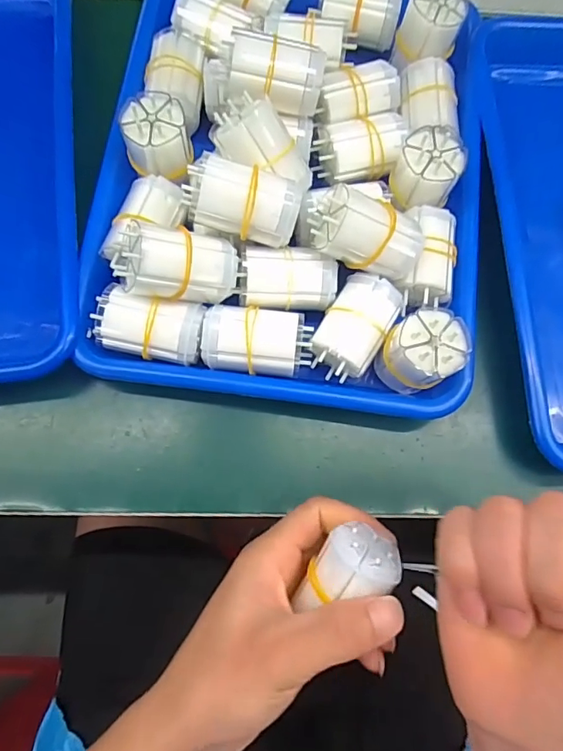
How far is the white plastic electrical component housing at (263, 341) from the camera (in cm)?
29.6
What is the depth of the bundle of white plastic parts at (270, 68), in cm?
30.4
